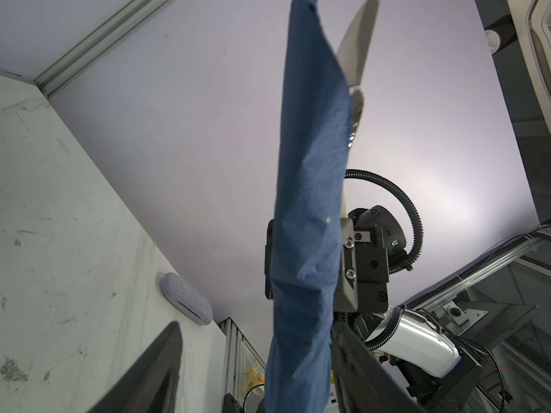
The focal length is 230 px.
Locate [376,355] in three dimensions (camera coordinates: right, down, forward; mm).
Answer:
(161, 224, 389)

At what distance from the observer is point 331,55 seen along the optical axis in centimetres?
6.7

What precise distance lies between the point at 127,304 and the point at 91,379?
12.1cm

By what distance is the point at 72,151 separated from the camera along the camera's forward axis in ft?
1.48

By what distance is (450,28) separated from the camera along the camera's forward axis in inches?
22.73

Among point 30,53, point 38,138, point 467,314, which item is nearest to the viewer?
point 38,138

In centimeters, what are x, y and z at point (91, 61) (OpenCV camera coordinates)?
(-42.6, -31.3, 50.3)

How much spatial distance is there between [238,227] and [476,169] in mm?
673

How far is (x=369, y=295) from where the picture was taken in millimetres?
189

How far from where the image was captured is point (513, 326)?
606 millimetres

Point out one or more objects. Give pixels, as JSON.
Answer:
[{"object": "knife", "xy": [359, 43]}]

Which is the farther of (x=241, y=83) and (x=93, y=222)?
(x=241, y=83)

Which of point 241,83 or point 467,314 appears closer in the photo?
point 241,83

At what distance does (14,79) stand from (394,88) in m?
0.83

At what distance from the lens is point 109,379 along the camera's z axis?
0.30m

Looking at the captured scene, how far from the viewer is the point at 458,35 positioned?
0.58 m

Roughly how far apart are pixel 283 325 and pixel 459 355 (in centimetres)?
39.6

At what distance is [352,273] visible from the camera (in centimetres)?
18.1
